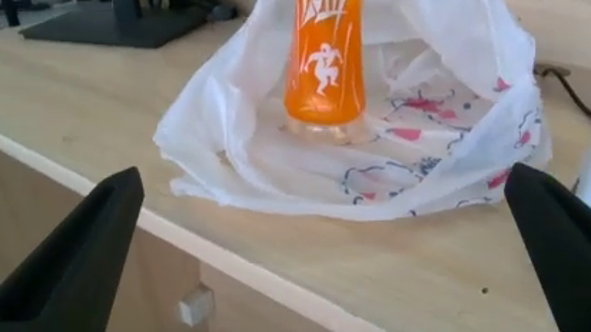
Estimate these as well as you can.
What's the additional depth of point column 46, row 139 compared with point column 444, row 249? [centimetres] 14.4
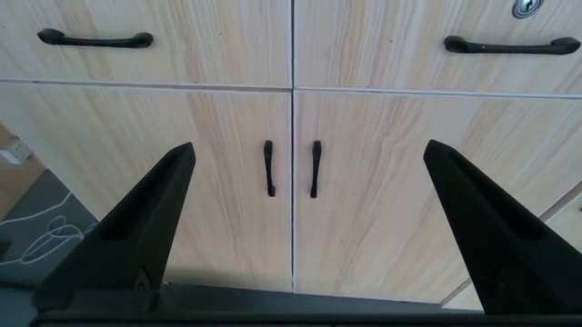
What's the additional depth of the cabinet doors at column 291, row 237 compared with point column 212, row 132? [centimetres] 24.0
